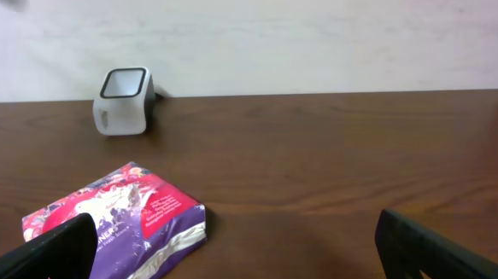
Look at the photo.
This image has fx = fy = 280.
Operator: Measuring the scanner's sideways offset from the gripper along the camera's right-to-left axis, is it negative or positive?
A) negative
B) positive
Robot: B)
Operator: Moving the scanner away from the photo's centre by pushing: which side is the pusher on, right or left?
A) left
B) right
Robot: B)
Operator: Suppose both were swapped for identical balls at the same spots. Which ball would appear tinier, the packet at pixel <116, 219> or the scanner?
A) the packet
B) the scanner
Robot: B)
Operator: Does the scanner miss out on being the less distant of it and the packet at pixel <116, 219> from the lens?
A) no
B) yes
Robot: B)
